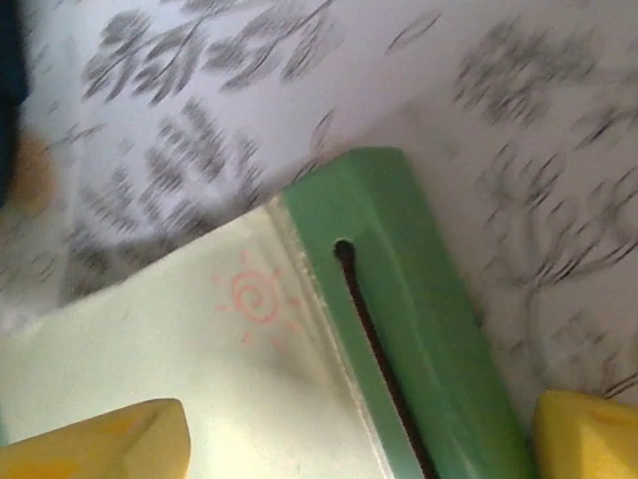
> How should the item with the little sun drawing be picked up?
Grip it gently by its thick green edge, taking care not to snag the dark cord.
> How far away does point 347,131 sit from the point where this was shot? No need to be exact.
107 millimeters
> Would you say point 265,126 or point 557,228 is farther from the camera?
point 265,126
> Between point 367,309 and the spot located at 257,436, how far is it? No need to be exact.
45 millimeters
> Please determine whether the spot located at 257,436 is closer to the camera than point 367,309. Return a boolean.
false
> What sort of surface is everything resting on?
A pale cloth with grey leafy patterns
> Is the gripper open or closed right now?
It is open, with its two yellow fingers well apart.
